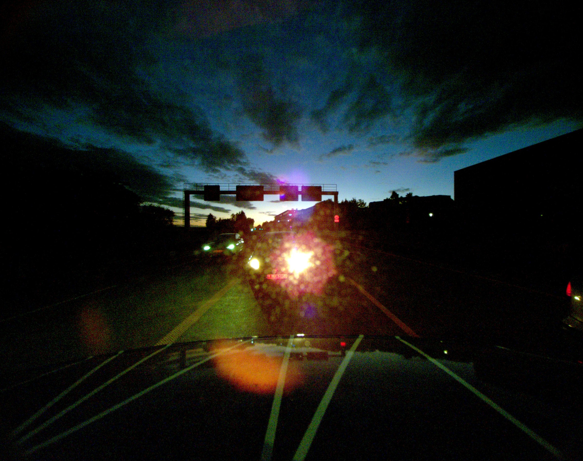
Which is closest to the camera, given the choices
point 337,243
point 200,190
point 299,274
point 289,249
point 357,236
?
point 299,274

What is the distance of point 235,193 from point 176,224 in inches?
361

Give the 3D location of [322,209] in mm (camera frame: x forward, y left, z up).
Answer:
(77759, -11310, 8875)

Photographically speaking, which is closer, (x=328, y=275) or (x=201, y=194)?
(x=328, y=275)

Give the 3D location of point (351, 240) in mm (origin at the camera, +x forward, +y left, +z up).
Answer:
(21439, -6192, -846)

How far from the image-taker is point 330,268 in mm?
8417

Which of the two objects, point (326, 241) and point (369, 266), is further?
point (326, 241)

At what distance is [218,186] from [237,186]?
256cm

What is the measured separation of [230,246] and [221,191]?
755 inches

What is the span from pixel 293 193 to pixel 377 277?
78.6 feet

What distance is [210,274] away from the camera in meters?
8.29

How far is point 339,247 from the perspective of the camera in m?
16.3

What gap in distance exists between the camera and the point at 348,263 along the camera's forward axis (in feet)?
30.6

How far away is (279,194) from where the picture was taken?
1177 inches

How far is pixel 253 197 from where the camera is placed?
30.1m

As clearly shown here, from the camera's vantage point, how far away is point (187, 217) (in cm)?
2879

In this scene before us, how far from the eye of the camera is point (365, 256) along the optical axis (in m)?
11.5

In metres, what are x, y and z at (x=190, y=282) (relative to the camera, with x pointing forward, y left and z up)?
(7.00, 3.50, -1.68)

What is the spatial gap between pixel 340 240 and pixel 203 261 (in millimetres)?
17183

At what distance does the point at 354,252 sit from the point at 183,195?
25847 mm

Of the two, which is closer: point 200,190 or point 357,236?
point 357,236

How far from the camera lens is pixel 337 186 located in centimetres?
2953

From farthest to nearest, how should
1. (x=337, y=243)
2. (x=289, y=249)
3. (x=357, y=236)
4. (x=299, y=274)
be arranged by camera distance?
1. (x=337, y=243)
2. (x=357, y=236)
3. (x=289, y=249)
4. (x=299, y=274)
